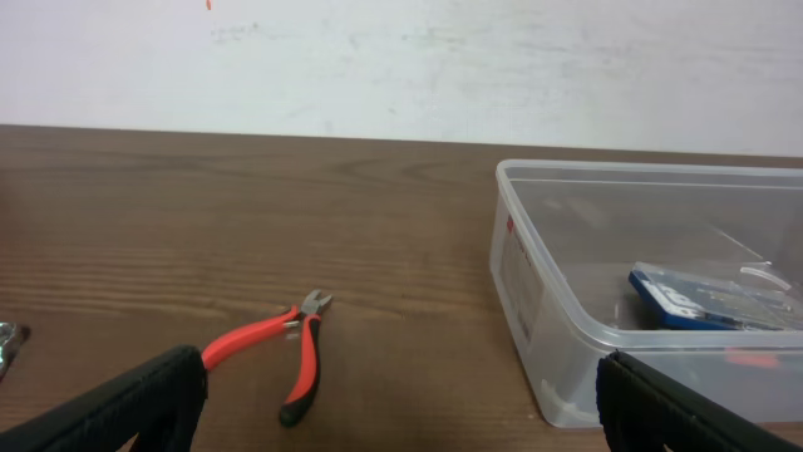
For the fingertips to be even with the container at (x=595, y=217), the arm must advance 26.0 centimeters.
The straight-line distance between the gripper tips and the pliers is 22.1 centimeters.
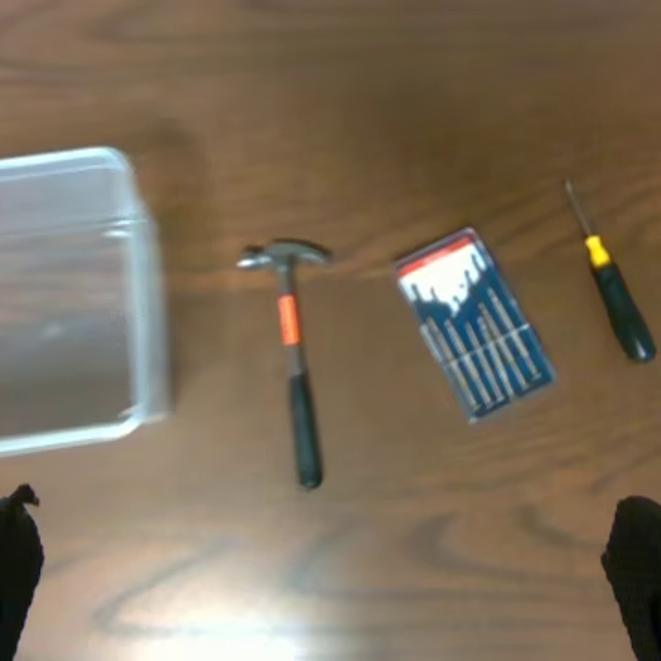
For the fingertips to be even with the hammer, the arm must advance 37.3 centimeters.
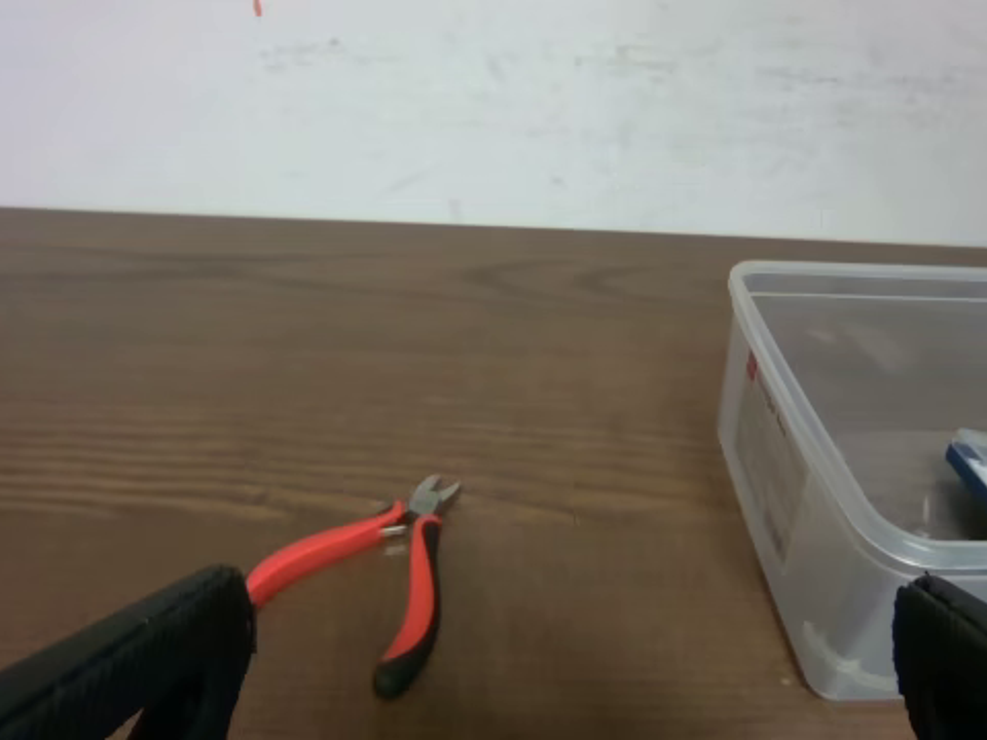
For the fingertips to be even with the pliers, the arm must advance 14.6 centimeters.
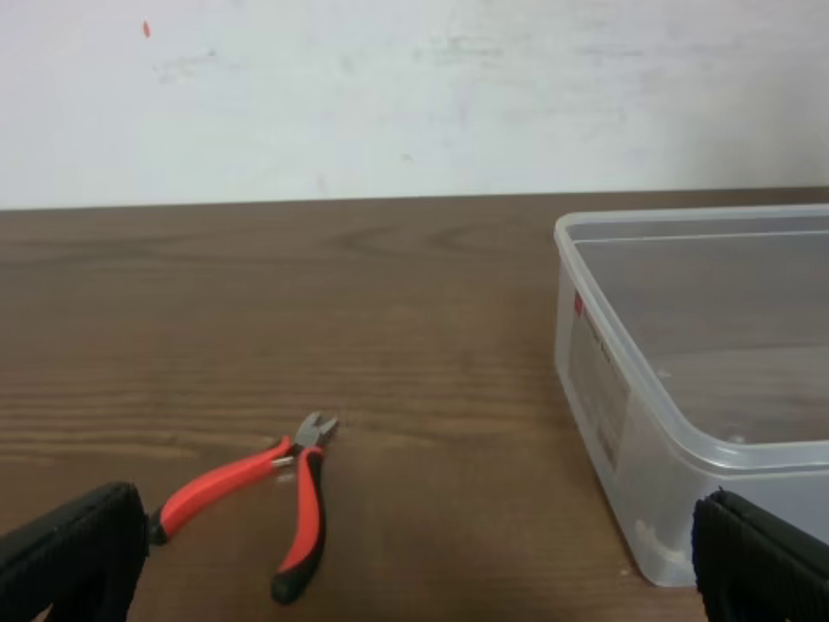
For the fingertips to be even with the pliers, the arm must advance 15.7 centimeters.
